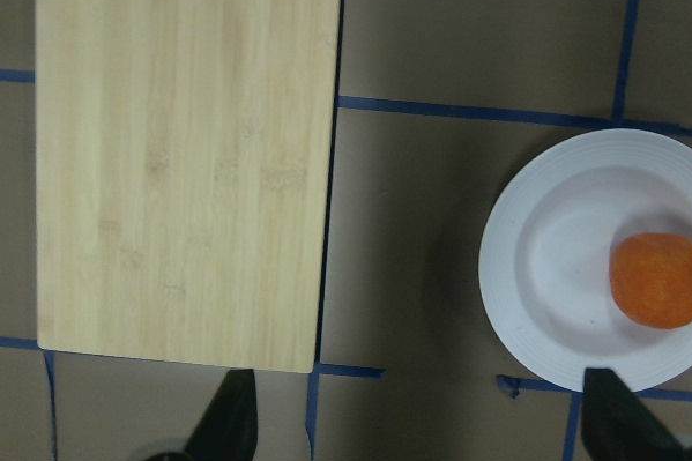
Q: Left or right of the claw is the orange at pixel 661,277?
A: In this image, the orange at pixel 661,277 sits on the gripper's right.
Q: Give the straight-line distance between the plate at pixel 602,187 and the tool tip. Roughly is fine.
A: The plate at pixel 602,187 is located 354 mm from the end effector's fingertips.
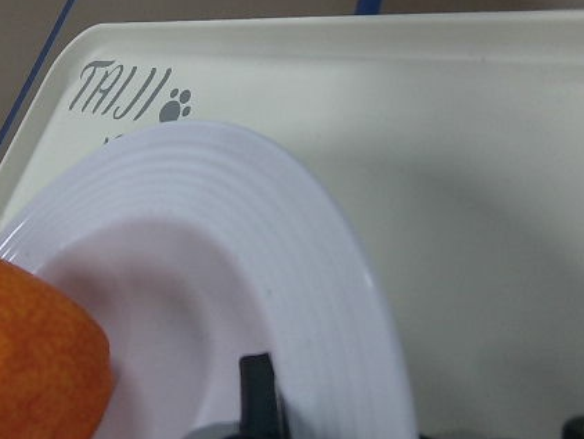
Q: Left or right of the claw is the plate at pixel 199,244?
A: In this image, the plate at pixel 199,244 sits on the gripper's left.
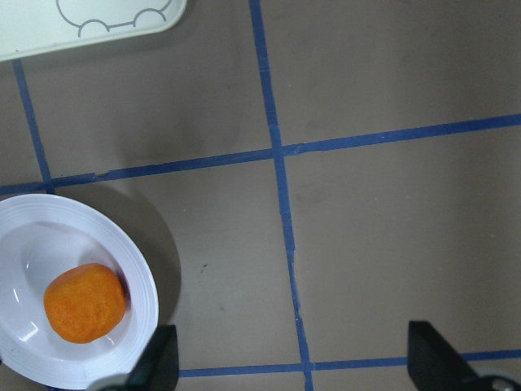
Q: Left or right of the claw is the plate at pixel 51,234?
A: In this image, the plate at pixel 51,234 sits on the gripper's left.
